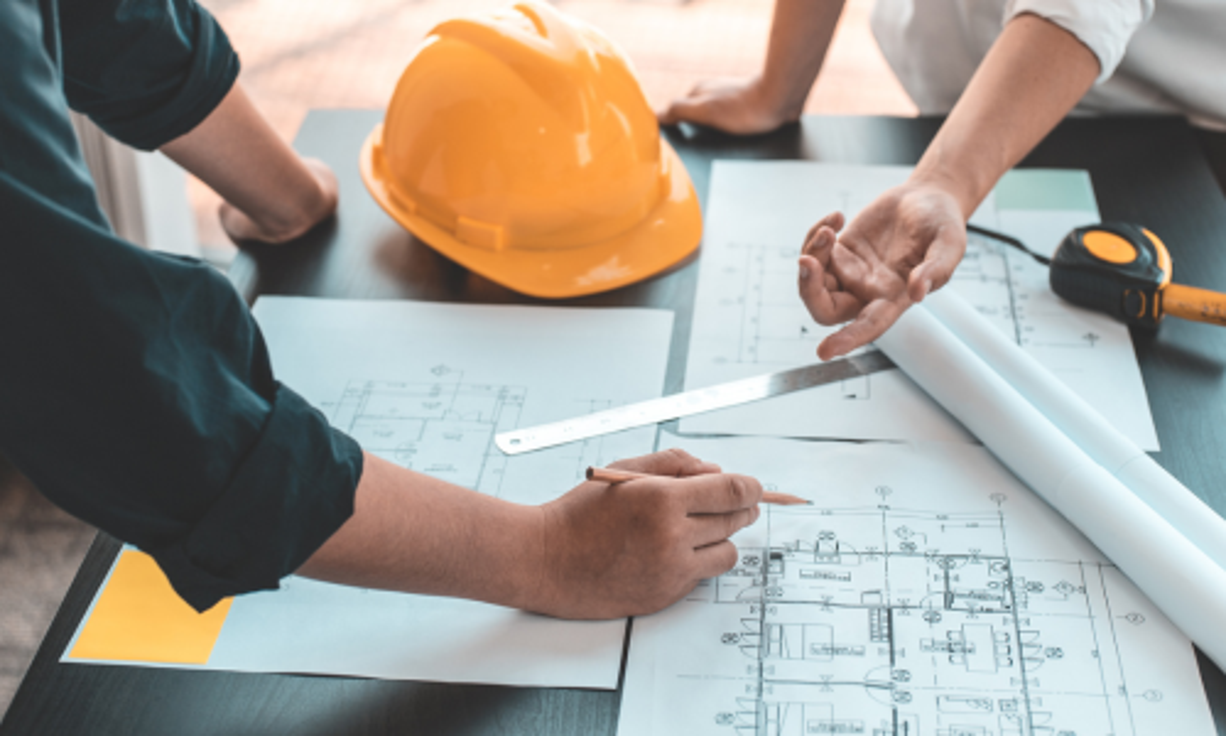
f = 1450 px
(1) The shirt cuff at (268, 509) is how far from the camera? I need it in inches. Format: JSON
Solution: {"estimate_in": 27.4}
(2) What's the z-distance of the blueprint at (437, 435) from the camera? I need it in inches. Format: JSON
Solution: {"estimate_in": 37.4}
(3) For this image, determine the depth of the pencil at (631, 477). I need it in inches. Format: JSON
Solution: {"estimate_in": 33.1}
